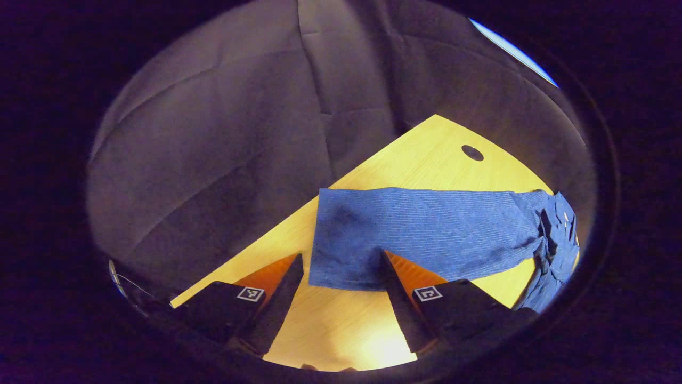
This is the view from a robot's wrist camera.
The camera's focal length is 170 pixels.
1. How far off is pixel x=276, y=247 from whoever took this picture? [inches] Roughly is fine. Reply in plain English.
The distance from the camera to pixel x=276, y=247 is 7 in.
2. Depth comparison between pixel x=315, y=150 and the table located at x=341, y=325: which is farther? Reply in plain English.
Of pixel x=315, y=150 and the table located at x=341, y=325, the one with the larger depth is pixel x=315, y=150.
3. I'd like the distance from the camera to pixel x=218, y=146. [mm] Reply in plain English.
Pixel x=218, y=146 has a depth from the camera of 360 mm.
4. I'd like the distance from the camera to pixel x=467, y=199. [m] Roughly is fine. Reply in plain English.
The camera sees pixel x=467, y=199 at a depth of 0.19 m.
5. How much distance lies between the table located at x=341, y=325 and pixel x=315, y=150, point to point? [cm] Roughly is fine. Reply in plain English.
The estimated distance from pixel x=315, y=150 to the table located at x=341, y=325 is 56 cm.
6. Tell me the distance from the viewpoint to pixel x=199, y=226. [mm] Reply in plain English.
In this image, the depth of pixel x=199, y=226 is roughly 426 mm.
